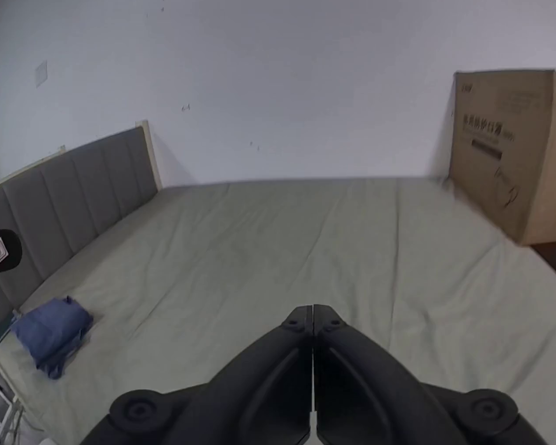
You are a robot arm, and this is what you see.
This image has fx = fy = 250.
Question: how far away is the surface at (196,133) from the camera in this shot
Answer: approximately 1.146 metres

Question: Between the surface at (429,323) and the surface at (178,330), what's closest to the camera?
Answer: the surface at (429,323)

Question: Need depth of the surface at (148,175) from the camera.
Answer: approximately 1.198 metres

